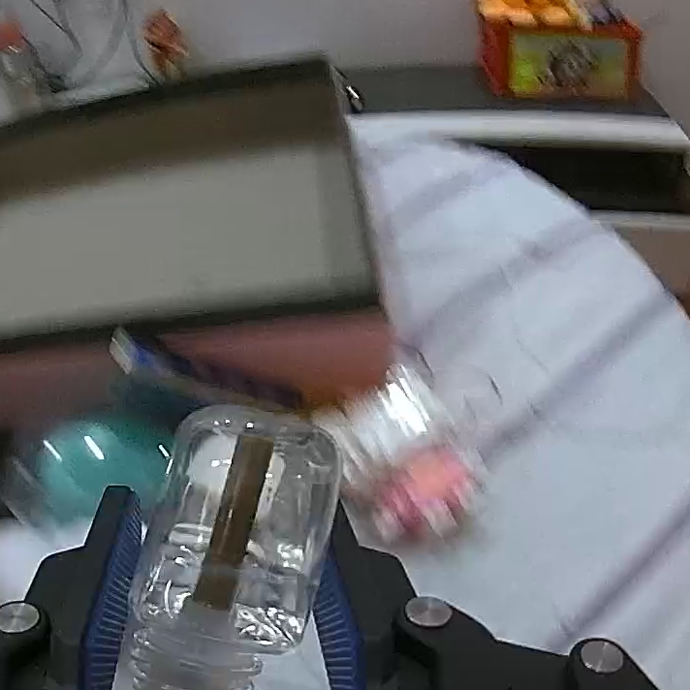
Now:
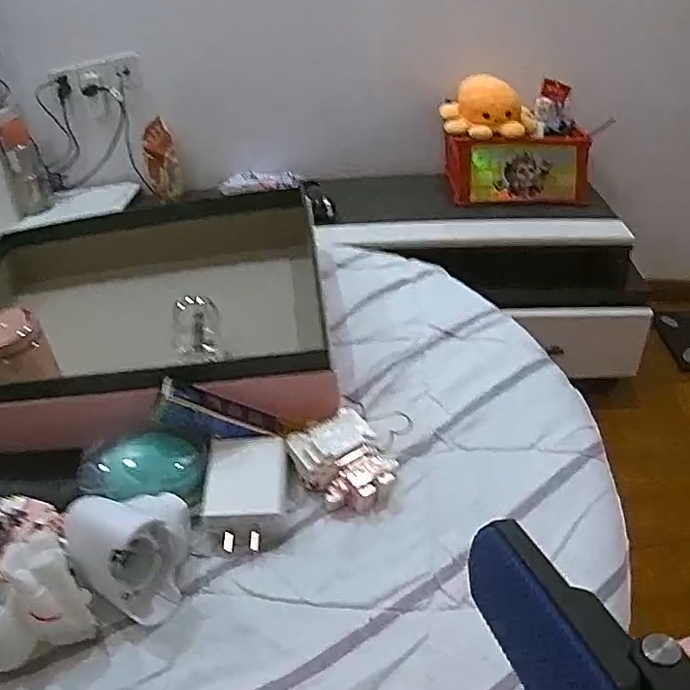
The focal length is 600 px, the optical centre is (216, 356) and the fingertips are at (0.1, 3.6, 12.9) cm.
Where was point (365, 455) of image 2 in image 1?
[434, 451]
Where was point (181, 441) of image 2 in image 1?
[154, 426]
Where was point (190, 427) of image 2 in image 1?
[164, 407]
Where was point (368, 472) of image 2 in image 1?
[439, 479]
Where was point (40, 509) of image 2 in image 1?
out of view
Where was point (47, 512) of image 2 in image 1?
out of view
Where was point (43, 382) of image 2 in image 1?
out of view
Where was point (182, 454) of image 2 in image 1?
[155, 447]
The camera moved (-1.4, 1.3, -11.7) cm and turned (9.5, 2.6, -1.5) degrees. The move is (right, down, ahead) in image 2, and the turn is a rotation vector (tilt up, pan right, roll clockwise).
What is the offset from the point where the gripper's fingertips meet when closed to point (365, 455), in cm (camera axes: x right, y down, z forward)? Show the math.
Same point in image 1: (434, 451)
Lens distortion: small
With the camera's turn undone = (434, 451) rotated by (-9.5, -2.6, 1.5) degrees = (408, 560)
Parallax in y = 560 - 455 = 105 px
Pixels from centre = 560 - 356 = 204 px
Depth = (focal length * move down - pixels from centre * move ahead) / parallax = (600 * 1.3 - 204 * (-11.7)) / 105 = (780 - (-2386.8)) / 105 = 3166.8 / 105 = 30.2 cm
Right of the camera ≈ 7.8 cm
Down from the camera ≈ 5.2 cm
From the fingertips = (right, down, depth) - fingertips = (7.8, 5.2, 30.2) - (0.1, 3.6, 12.9) = (7.7, 1.6, 17.3) cm
Between the fingers? no
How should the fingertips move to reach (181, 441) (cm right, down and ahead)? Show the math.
Same point in image 1: (154, 426)
Lens distortion: small
With the camera's turn undone = (154, 426) rotated by (-9.5, -2.6, 1.5) degrees = (120, 528)
Parallax in y = 528 - 441 = 87 px
Pixels from centre = 528 - 356 = 172 px
Depth = (focal length * move down - pixels from centre * move ahead) / parallax = (600 * 1.3 - 172 * (-11.7)) / 87 = (780 - (-2012.4)) / 87 = 2792.4 / 87 = 32.1 cm
Right of the camera = (x - centre x) * depth / focal length = (181 - 216) * 32.1 / 600 = -1.9 cm
Down from the camera = (y - centre y) * depth / focal length = (441 - 356) * 32.1 / 600 = 4.5 cm
From the fingertips = (right, down, depth) - fingertips = (-1.9, 4.5, 32.1) - (0.1, 3.6, 12.9) = (-2.0, 0.9, 19.2) cm
Between the fingers? no
